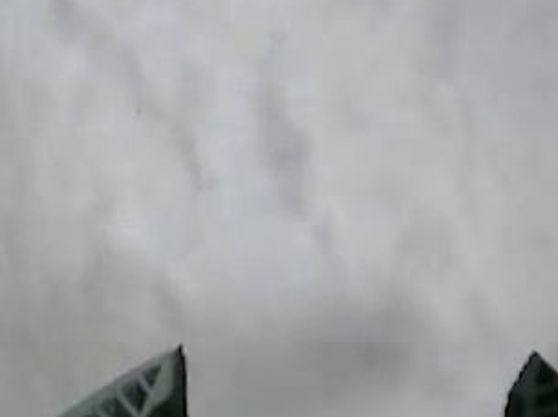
| depth at the point at x=97, y=344 | 145 millimeters |
| real distance the point at x=97, y=344 to the point at x=333, y=299 | 43 millimeters |
| the point at x=480, y=222 z distance from camera | 134 millimeters |
| the point at x=480, y=222 distance from the point at x=383, y=249 | 16 millimeters |
| depth reading for the point at x=258, y=375 | 140 millimeters |
